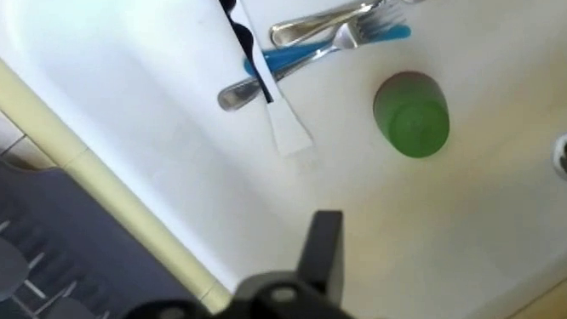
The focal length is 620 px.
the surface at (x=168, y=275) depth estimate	526 mm
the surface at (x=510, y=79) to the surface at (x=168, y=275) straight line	393 mm
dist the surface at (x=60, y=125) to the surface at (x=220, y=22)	195 mm
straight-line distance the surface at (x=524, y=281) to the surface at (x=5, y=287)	414 mm
